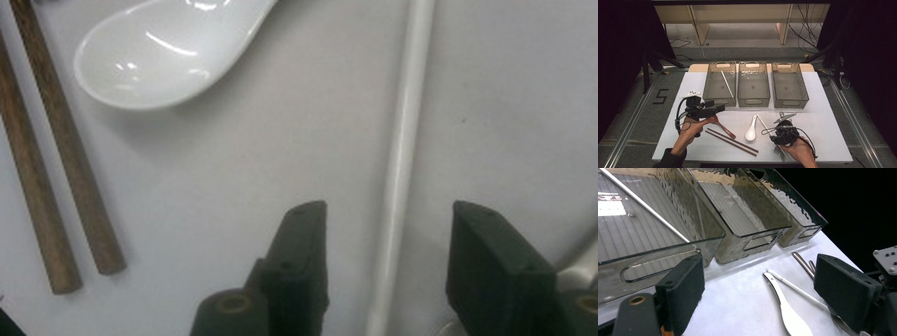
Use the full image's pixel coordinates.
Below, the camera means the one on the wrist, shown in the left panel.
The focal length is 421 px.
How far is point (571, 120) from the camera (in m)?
0.130
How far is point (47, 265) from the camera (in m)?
0.137
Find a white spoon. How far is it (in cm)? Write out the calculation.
Location: (174, 51)
Edges: (77, 80), (265, 17)
Apparent size = √((265 - 77)² + (80 - 17)²) = 198 px
Physical size ≈ 6.2 cm
Depth = focal length × physical size / apparent size = 421 × 6.2 / 198 = 13.2 cm
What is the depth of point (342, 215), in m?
0.134
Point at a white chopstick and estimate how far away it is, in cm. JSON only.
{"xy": [396, 196], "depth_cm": 13.3}
